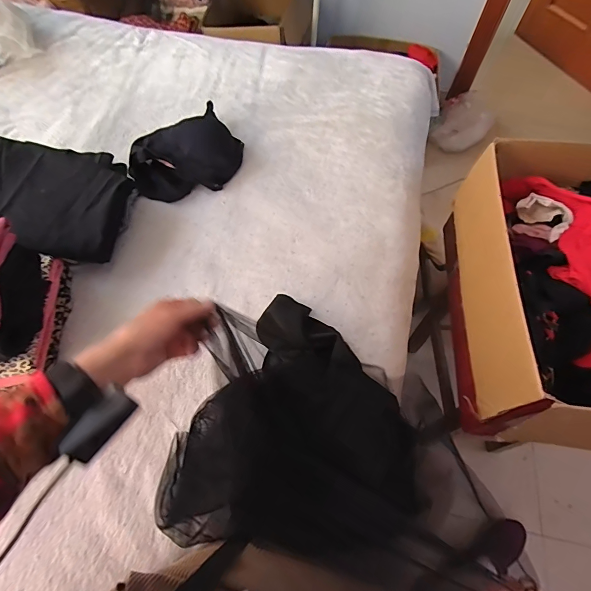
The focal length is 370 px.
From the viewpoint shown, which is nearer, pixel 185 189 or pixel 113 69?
pixel 185 189

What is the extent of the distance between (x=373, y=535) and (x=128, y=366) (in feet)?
1.06

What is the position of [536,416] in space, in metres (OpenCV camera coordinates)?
(0.306, 0.155, 0.475)

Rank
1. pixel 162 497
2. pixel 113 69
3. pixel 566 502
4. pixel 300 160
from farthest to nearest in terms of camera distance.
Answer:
pixel 566 502 > pixel 113 69 > pixel 300 160 > pixel 162 497

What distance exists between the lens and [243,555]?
387 mm

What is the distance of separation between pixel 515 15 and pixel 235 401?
7.648 feet

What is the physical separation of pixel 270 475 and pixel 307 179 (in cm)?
53.0

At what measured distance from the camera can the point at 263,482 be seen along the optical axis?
425 mm

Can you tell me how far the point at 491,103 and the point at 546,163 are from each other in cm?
172.9

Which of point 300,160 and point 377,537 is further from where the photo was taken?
point 300,160

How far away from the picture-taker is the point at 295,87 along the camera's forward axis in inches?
32.19

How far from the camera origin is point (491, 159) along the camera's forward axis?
63.7 cm

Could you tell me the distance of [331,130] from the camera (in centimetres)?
76.6

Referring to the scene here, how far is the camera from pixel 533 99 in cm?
196.9

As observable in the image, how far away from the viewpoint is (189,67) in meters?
0.85

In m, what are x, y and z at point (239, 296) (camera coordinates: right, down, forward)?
(-0.094, 0.003, 0.604)

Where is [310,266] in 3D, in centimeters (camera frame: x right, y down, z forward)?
(2.5, -4.9, 62.9)

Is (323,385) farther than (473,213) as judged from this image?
No

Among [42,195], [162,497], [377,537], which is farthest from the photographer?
[42,195]

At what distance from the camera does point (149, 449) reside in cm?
49.0

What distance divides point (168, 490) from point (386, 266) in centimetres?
47.6

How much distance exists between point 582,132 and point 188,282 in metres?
2.15

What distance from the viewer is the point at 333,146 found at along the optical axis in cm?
75.2
